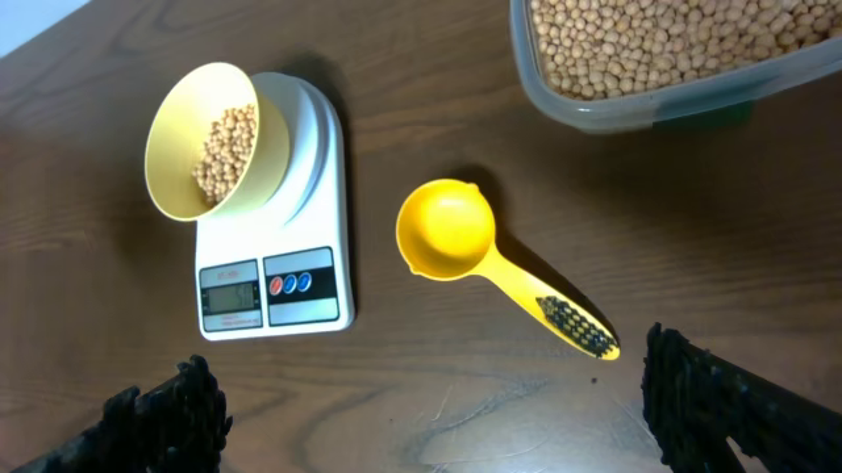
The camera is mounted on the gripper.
I want to touch the bowl @ (215, 90). How should I move, in my own frame (centimetres)?
15.8 cm to the left, then 3.7 cm up, then 27.3 cm forward
how far left or right do the fingers have to go to be in line with the yellow measuring spoon
Report lengths in centimetres.
1.8 cm to the right
Can you tell me the distance from the gripper's fingers to the scale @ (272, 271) (centimetres)?
26.9 cm
What distance along the pointing axis separates the jaws from the yellow measuring spoon (centimetres)?
19.5 cm
